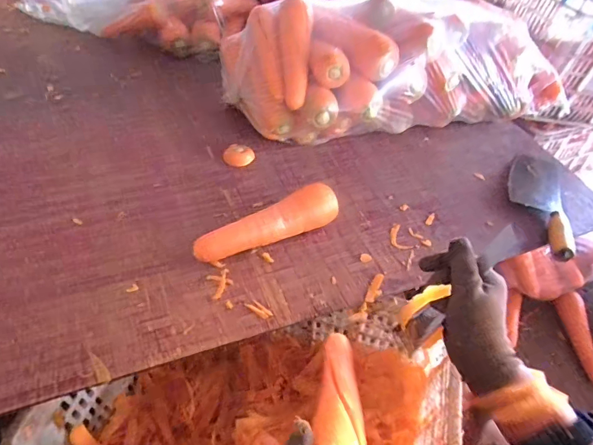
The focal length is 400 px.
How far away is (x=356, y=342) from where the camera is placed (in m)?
0.703

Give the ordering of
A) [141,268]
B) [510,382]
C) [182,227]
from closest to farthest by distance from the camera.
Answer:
[510,382]
[141,268]
[182,227]

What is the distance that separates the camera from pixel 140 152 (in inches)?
26.97

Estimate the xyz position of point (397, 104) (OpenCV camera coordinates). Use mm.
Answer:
(176, -205, 700)

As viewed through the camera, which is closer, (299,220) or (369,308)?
(299,220)

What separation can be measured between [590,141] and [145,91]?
106.7cm

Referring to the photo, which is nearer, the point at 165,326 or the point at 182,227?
the point at 165,326

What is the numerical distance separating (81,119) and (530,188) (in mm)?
789

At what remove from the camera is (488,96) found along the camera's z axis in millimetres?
701

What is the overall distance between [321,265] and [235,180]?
0.693 ft

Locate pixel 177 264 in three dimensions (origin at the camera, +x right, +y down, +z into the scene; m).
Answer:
(-0.156, 0.056, 0.538)

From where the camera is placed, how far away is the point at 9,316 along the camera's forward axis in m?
0.475

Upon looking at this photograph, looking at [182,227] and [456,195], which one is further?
[456,195]

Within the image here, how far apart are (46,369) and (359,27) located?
2.030ft

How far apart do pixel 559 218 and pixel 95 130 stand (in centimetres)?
77.9

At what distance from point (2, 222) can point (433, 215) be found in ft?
2.033

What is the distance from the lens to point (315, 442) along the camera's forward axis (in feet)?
1.017

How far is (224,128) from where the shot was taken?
741 mm

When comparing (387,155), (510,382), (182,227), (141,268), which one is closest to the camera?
(510,382)

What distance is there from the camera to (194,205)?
0.615 metres

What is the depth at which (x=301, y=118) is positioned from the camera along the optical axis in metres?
0.646

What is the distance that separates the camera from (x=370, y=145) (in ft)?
2.465

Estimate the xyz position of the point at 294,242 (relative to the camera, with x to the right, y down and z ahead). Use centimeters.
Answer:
(-0.2, 2.8, 57.4)
